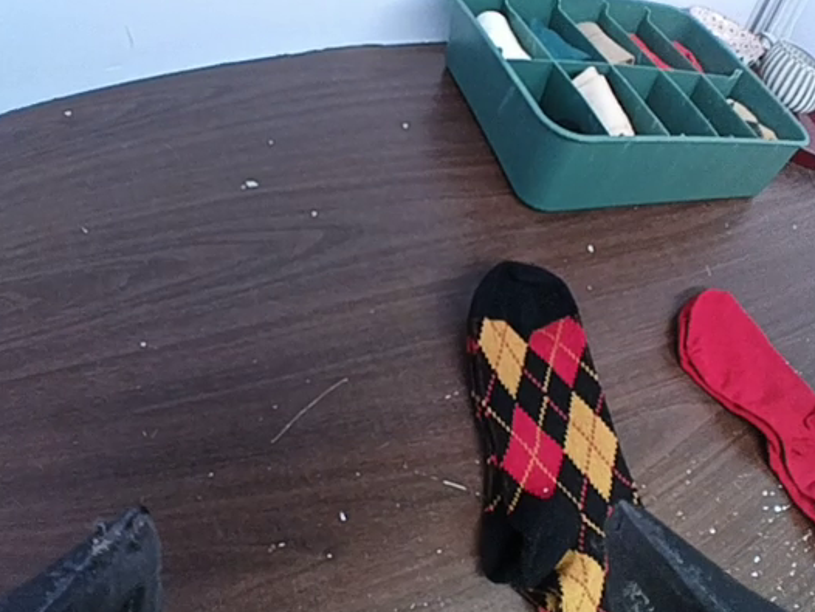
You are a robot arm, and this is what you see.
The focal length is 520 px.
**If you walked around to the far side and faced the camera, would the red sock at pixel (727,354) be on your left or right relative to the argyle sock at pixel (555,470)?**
Left

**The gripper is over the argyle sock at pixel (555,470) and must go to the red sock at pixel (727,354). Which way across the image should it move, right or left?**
Right

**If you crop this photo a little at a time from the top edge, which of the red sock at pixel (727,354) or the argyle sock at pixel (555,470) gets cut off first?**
The red sock

